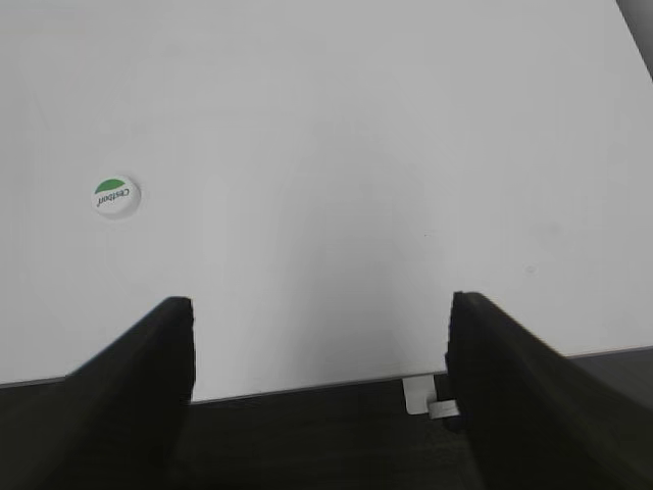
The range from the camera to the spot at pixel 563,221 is 14.1 inches.
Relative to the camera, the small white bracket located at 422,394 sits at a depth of 14.0 inches.
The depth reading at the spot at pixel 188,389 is 4.5 inches.
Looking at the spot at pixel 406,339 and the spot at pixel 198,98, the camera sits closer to the spot at pixel 406,339.
